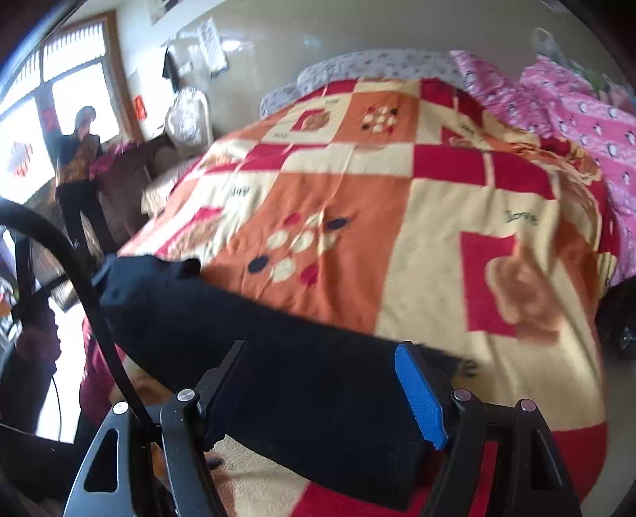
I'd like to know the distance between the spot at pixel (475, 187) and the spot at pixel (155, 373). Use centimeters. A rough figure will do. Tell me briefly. Going straight from the spot at pixel (475, 187) to the spot at pixel (155, 373) covers 47 cm.
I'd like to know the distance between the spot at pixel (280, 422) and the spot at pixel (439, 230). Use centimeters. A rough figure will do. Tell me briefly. Going straight from the spot at pixel (280, 422) to the spot at pixel (439, 230) covers 27 cm.
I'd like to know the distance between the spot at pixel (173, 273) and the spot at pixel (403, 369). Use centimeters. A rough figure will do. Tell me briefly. Going straight from the spot at pixel (173, 273) to the spot at pixel (403, 369) covers 29 cm.
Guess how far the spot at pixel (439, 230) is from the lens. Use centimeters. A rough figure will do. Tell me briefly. The camera is separated from the spot at pixel (439, 230) by 28 cm.
